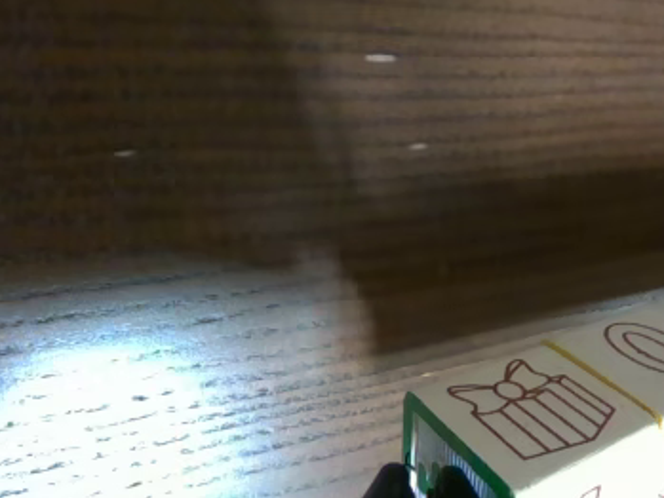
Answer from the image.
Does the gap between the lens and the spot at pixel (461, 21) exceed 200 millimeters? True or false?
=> false
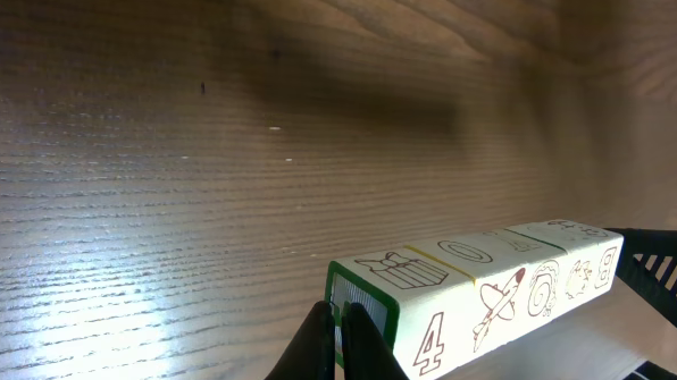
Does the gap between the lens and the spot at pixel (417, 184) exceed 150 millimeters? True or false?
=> true
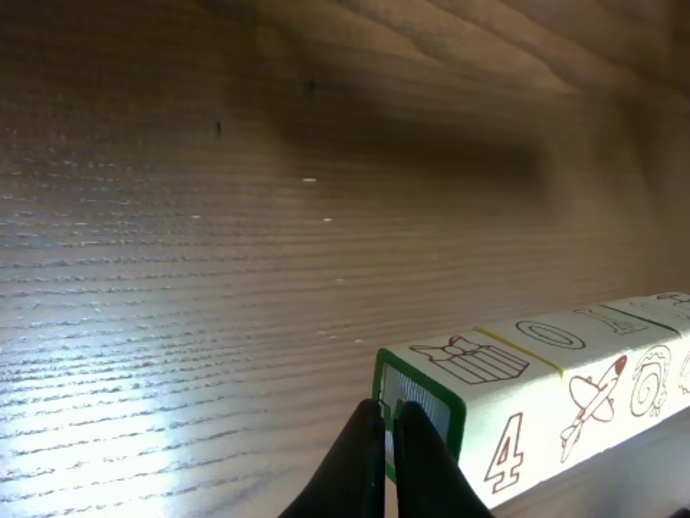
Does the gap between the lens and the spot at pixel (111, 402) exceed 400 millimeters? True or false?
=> false
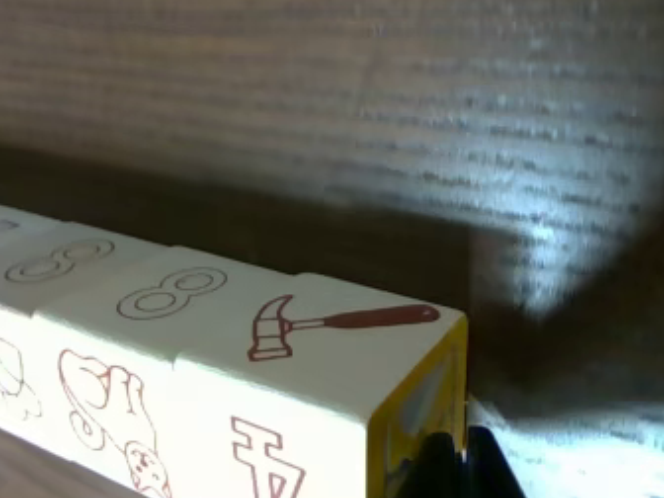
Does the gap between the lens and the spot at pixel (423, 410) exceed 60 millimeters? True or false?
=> true
